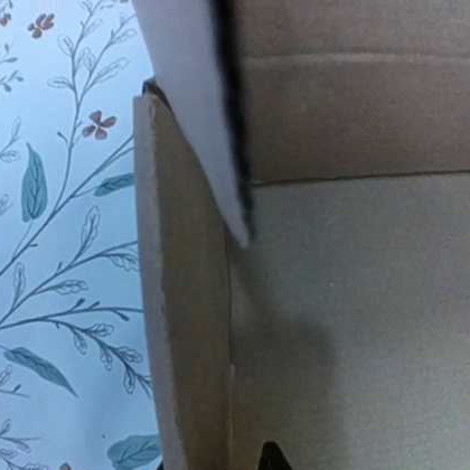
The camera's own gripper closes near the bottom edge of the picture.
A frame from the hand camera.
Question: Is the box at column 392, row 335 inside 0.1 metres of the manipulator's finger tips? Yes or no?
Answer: yes

